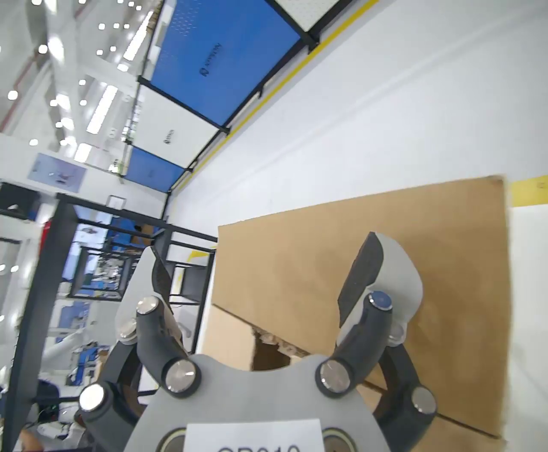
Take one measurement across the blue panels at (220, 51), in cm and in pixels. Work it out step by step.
True size ≈ 93.4 cm
Opposite edges: (170, 22), (266, 78)
Size in pixels = √((266 − 170)² + (78 − 22)²) = 111 px
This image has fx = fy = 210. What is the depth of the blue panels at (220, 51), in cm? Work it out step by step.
Depth = focal length × true size / size in pixels = 210 × 93.4 / 111 = 176.7 cm
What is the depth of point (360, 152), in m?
1.07
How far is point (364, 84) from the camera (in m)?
1.18
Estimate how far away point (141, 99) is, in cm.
226.2
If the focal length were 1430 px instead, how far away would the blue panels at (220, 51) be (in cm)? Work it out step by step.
Depth = focal length × true size / size in pixels = 1430 × 93.4 / 111 = 1203.3 cm
